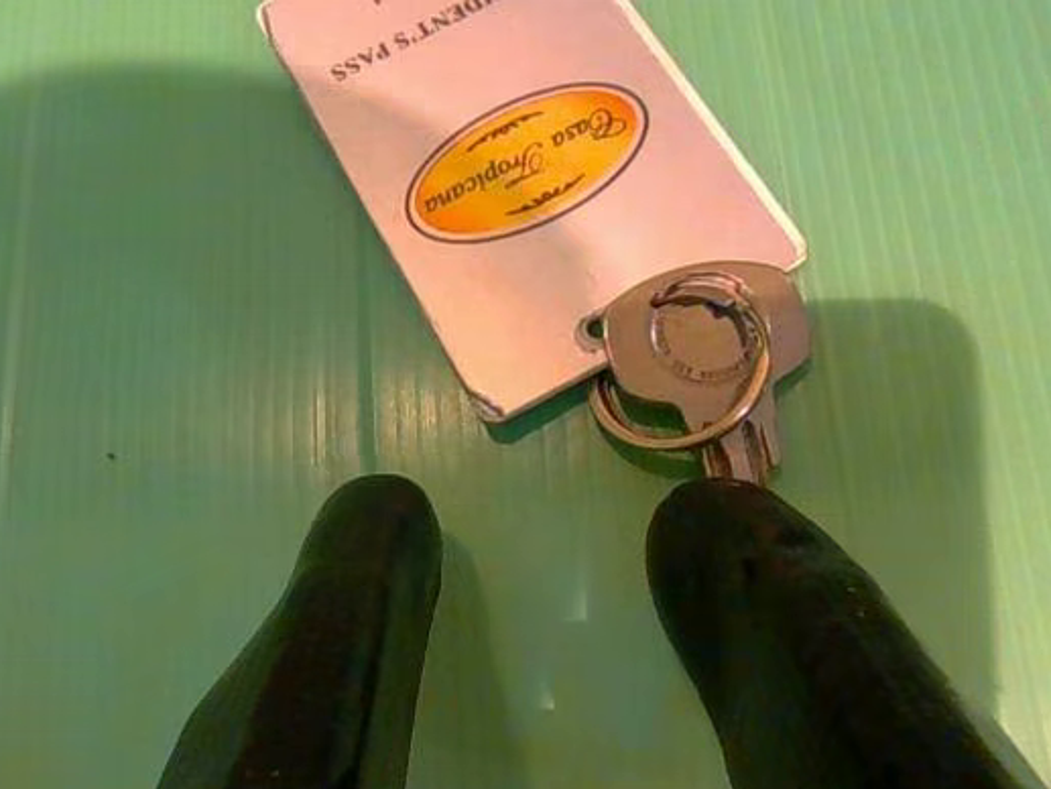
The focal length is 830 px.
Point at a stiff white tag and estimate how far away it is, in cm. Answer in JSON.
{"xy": [511, 163], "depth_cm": 12.3}
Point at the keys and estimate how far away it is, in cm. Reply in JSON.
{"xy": [704, 367], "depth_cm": 10.5}
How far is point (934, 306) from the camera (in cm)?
11.4
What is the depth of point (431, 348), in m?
0.123
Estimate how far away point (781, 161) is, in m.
0.123
